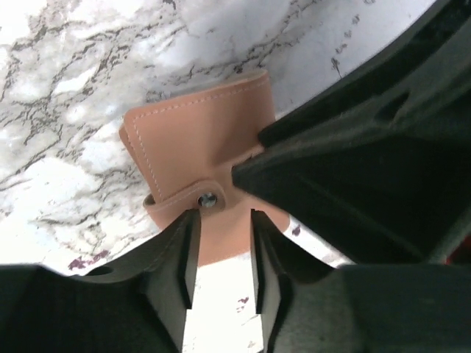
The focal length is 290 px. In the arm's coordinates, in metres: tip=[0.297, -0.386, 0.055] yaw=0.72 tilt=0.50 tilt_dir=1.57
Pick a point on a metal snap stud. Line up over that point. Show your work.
Metal snap stud: at (208, 198)
Going straight down, the gripper lands at: (219, 207)
Error right in the picture ≈ -0.006 m
Error up in the picture ≈ 0.007 m
Picture right, in the arm's axes = (cos(yaw), sin(yaw)) = (cos(0.72), sin(0.72)) = (0.752, 0.659)
Picture up, in the arm's axes = (-sin(yaw), cos(yaw)) = (-0.659, 0.752)
Move = error right · picture right + error up · picture up = -0.006 · (0.752, 0.659) + 0.007 · (-0.659, 0.752) = (-0.009, 0.001) m
Target = tip + move = (0.297, -0.386) + (-0.009, 0.001) = (0.288, -0.385) m
Distance to move = √((-0.009)² + 0.001²) = 0.009 m
Already lined up (within 0.02 m)? 0.009 < 0.02, so yes
